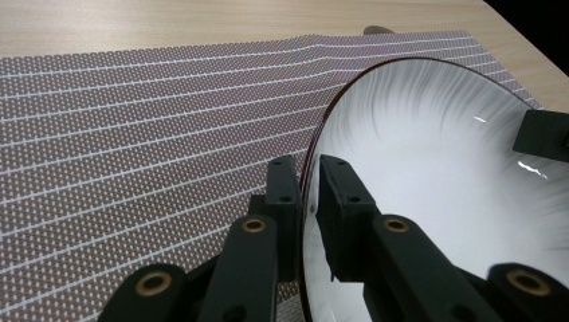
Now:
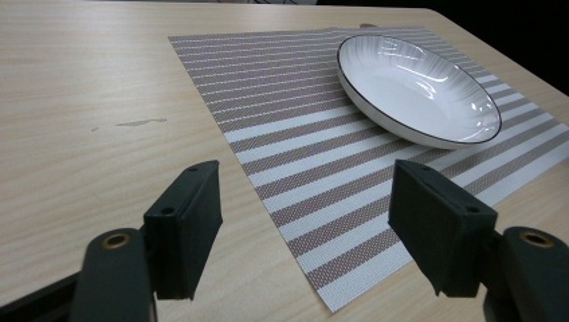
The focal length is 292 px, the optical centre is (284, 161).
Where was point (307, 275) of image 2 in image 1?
out of view
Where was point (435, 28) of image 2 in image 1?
[484, 36]
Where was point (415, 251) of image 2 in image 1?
on the gripper
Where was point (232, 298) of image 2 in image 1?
out of view
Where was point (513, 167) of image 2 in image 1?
out of view
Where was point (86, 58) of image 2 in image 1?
out of view
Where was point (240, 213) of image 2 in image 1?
out of view
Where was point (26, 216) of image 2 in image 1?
out of view
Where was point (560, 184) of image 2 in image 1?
out of view
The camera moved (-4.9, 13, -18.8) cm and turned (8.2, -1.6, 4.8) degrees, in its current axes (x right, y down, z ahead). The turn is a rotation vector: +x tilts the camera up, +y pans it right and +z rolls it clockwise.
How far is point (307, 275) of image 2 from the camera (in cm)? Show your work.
Same point in image 1: out of view, so can't triangulate
Estimated depth ~ 17.6 cm
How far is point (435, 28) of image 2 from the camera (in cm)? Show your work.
Same point in image 1: (484, 36)
Lens distortion: small
With the camera's turn undone = (484, 36) rotated by (-8.2, 1.6, -4.8) degrees = (476, 65)
Parallax in x = 476 - 435 = 41 px
Pixels from centre = 476 - 284 = 192 px
Depth = (focal length * move right - pixels from centre * move ahead) / parallax = (292 * (-4.9) - 192 * (-18.8)) / 41 = (-1430.8 - (-3609.6)) / 41 = 2178.8 / 41 = 53.1 cm
